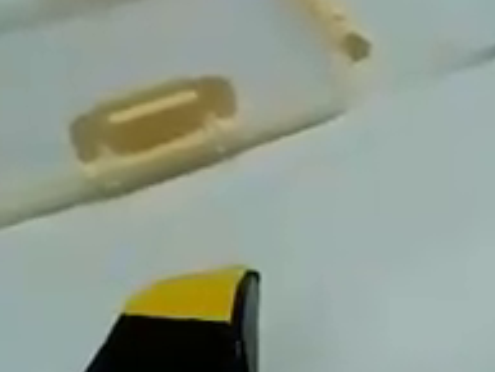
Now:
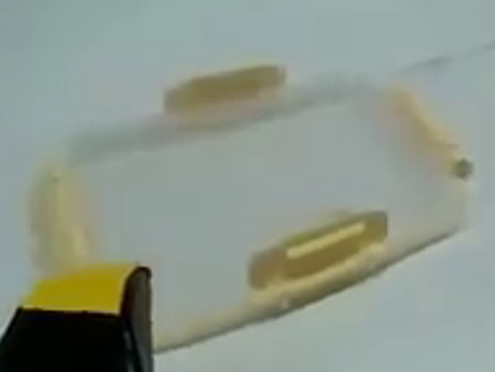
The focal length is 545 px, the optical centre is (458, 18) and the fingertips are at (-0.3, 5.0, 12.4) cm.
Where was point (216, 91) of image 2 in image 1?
out of view
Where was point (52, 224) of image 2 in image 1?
out of view
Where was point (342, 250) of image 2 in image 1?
[178, 121]
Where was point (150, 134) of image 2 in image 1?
[36, 14]
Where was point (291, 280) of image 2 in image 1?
[124, 155]
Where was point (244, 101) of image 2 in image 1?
out of view
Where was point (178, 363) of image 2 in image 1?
[6, 238]
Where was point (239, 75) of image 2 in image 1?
out of view
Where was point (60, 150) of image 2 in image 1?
out of view
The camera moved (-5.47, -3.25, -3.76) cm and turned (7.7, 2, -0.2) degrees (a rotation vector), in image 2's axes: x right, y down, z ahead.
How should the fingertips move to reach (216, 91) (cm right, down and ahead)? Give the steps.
Match in image 1: out of view, so can't triangulate
Estimated depth ≈ 23.3 cm
Right of the camera ≈ -11.2 cm
Down from the camera ≈ 3.4 cm
From the fingertips = (right, down, depth) - fingertips = (-11.2, 3.4, 23.3) - (-0.3, 5.0, 12.4) = (-10.9, -1.6, 10.9) cm
Between the fingers? no
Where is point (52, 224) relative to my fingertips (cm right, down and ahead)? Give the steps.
Match in image 1: out of view, so can't triangulate
Estimated depth ≈ 16.6 cm
Right of the camera ≈ -16.7 cm
Down from the camera ≈ 8.5 cm
From the fingertips = (right, down, depth) - fingertips = (-16.7, 8.5, 16.6) - (-0.3, 5.0, 12.4) = (-16.4, 3.5, 4.2) cm
Between the fingers? no
